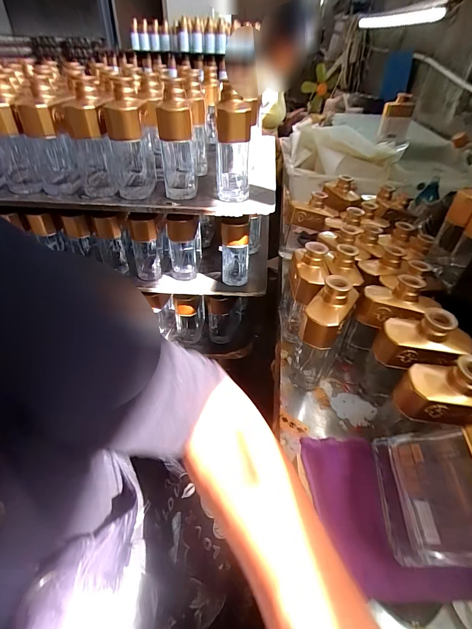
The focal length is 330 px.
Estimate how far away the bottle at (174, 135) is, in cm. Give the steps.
Edges: (170, 82), (180, 201)
Physical size ≈ 19.5 cm
Apparent size = √((180 - 170)² + (201 - 82)²) = 119 px
Distance = focal length × physical size / apparent size = 330 × 19.5 / 119 = 54.1 cm
